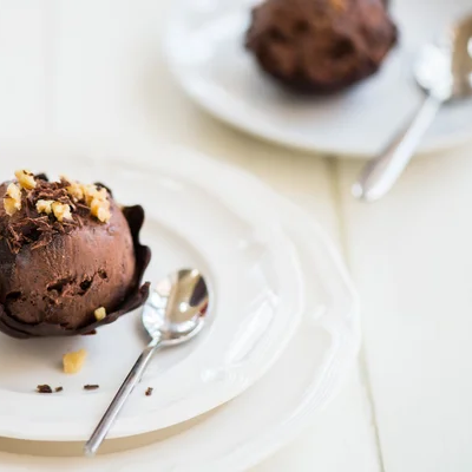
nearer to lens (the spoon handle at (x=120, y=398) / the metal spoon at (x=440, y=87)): The spoon handle
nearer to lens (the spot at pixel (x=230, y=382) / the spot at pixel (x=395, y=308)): The spot at pixel (x=230, y=382)
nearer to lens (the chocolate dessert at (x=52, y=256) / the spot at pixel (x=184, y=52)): The chocolate dessert at (x=52, y=256)
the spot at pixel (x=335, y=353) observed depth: 513 mm
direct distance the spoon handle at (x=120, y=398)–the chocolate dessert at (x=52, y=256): 61 mm
